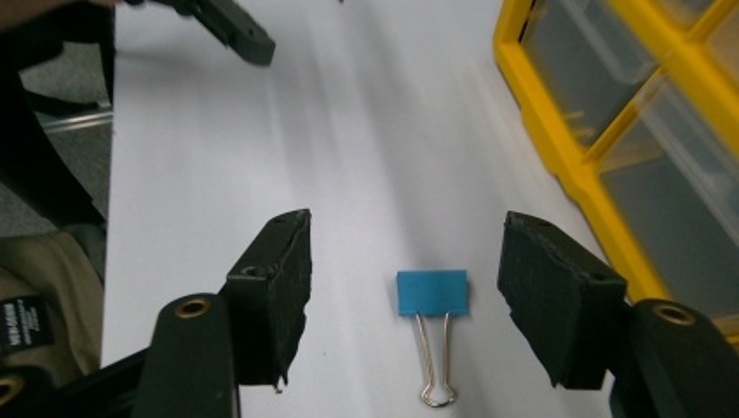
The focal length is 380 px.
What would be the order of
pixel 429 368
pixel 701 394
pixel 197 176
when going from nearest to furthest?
pixel 701 394 < pixel 429 368 < pixel 197 176

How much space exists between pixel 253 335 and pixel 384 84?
0.286 metres

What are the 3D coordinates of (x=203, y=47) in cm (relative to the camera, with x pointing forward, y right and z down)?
(34.6, -15.3, -14.8)

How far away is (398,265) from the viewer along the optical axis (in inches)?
9.85

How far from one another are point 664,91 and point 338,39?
260 millimetres

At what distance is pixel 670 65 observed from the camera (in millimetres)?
175

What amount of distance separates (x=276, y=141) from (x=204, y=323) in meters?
0.249

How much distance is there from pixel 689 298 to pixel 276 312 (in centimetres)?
22.8

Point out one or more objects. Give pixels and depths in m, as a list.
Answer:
- white table (349, 157): 0.290 m
- blue binder clip (431, 291): 0.225 m

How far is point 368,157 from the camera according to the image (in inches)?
11.40

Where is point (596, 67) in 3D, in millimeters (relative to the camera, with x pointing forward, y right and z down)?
(228, 138, -86)

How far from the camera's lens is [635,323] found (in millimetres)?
64

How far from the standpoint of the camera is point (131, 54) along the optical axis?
340 millimetres

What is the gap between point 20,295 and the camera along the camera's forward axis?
0.303m

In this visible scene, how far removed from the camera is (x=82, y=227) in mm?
390

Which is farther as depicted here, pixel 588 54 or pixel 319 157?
pixel 319 157

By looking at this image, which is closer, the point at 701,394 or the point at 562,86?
the point at 701,394

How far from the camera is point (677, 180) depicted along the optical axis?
0.191 metres
